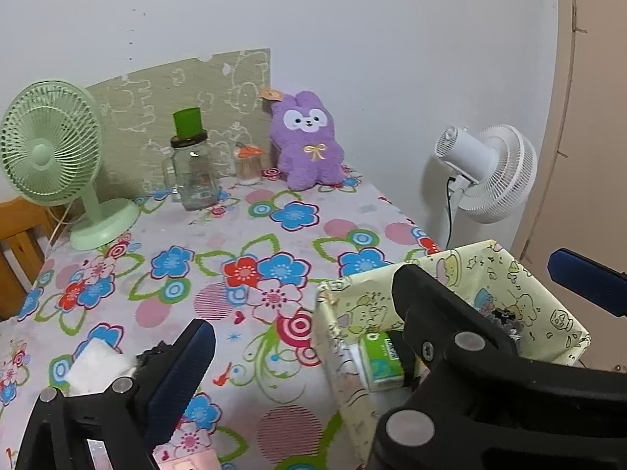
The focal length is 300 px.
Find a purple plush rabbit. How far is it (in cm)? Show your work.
Position in the image: (303, 126)
Edges: (278, 148), (334, 133)
Apparent span = sqrt((334 - 278)**2 + (148 - 133)**2) = 58 px
Real span ~ 11.9 cm
Distance from the camera = focal length * real span / apparent span = 300 * 11.9 / 58 = 61.6 cm
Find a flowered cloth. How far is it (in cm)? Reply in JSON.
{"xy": [245, 263], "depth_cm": 41.3}
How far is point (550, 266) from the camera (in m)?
0.135
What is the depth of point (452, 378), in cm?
5.5
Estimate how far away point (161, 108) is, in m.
0.529
